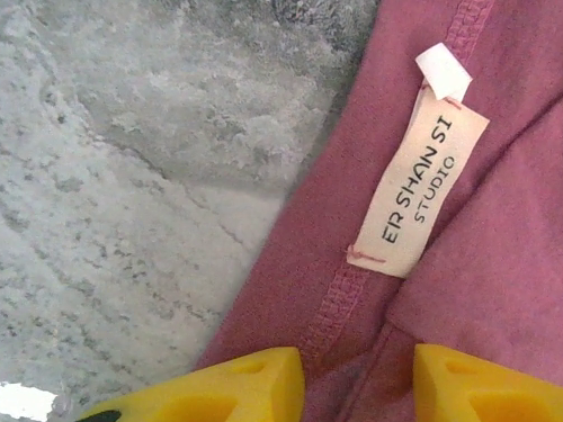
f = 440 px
(1) The sewn label near (x=420, y=191): how long?
Solution: 1.6 inches
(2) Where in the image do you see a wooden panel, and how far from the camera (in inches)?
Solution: Not found
